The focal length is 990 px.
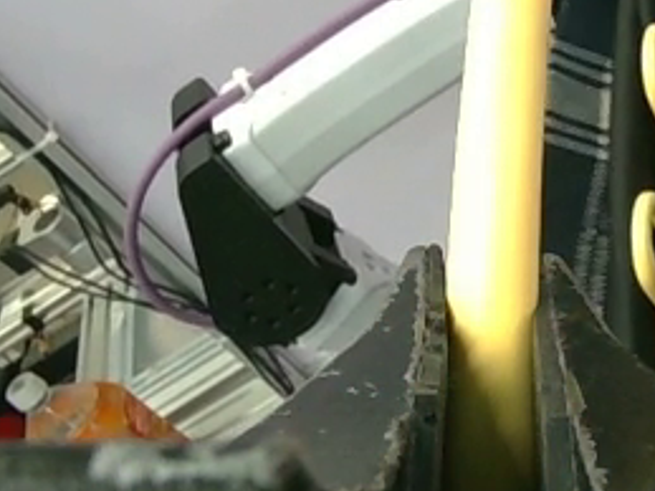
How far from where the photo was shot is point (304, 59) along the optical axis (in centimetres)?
51.5

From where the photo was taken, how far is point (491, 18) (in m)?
0.131

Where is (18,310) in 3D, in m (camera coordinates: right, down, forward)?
(-0.424, 0.085, 1.498)

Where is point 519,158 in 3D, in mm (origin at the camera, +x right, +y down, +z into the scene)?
(24, -11, 123)

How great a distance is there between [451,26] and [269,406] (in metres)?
0.644

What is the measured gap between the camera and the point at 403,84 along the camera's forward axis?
1.662 feet

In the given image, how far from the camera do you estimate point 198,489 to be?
3.7cm

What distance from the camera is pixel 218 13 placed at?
821 mm

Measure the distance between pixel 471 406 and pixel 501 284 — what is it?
15 mm

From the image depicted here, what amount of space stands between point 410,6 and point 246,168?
11.7 centimetres

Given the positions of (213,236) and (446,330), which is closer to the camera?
(446,330)

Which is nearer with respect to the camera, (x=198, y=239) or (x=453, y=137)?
(x=198, y=239)

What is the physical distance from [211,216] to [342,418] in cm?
43.6

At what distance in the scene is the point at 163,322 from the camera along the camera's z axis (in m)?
1.298

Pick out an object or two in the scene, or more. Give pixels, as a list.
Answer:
- cream hanger (491,84)

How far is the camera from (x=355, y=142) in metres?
0.523

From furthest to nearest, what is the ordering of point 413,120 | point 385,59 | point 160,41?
point 413,120 → point 160,41 → point 385,59

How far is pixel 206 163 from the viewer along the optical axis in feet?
1.652
